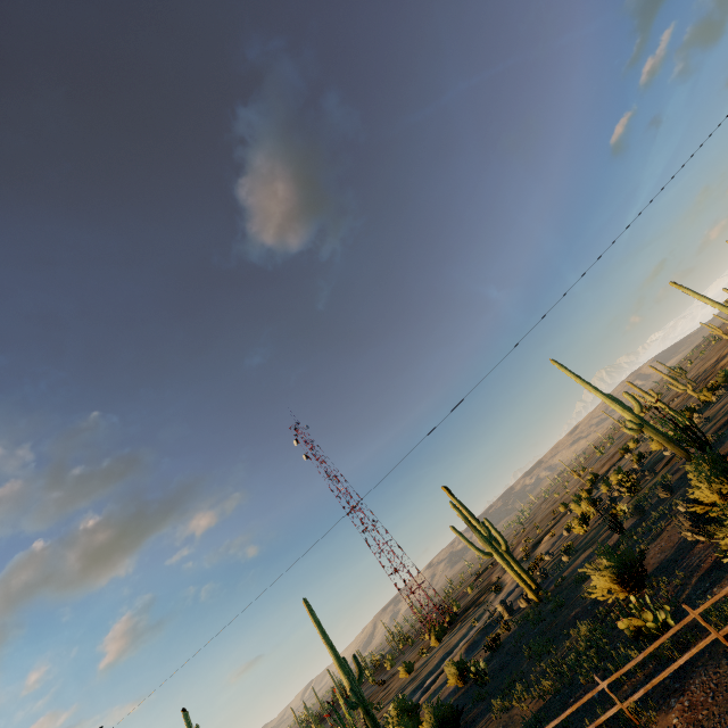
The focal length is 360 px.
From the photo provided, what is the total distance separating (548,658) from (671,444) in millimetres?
16360

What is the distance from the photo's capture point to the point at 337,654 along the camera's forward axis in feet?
73.9

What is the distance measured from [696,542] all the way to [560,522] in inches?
2609

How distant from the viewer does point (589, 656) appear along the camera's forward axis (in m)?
12.0

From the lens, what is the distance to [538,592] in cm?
2641

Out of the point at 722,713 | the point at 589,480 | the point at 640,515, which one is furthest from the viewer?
the point at 589,480

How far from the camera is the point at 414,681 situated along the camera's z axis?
139 ft

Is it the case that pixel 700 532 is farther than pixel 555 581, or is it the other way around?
pixel 555 581

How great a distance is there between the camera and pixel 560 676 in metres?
13.0

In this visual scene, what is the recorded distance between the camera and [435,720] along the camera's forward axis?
1569 centimetres

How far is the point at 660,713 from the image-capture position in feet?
24.4

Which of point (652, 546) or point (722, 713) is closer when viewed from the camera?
point (722, 713)

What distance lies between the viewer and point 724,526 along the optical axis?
1250 centimetres

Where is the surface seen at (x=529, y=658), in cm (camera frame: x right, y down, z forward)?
(754, 1339, 1658)

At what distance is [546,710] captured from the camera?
11766mm

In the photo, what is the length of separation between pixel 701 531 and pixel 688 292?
23.7m

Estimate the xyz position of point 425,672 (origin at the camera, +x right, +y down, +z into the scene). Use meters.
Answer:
(6.93, 34.55, 40.72)

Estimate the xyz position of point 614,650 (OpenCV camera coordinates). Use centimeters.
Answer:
(786, 896, 1141)

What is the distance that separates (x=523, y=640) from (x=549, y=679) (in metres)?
7.75

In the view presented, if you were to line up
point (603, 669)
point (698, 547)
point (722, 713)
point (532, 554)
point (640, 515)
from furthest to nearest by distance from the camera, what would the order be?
1. point (532, 554)
2. point (640, 515)
3. point (698, 547)
4. point (603, 669)
5. point (722, 713)

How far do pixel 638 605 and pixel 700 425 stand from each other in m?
34.9

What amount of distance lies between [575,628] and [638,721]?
9463 mm

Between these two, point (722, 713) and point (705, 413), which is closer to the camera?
point (722, 713)
